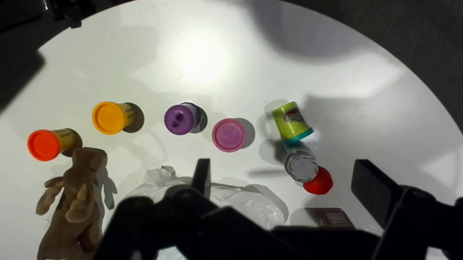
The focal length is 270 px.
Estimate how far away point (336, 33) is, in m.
0.394
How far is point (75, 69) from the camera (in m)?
0.443
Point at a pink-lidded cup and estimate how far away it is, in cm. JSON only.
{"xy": [229, 131], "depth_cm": 38.7}
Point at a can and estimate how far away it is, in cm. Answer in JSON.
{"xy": [294, 129], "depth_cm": 38.1}
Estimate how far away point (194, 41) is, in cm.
41.5
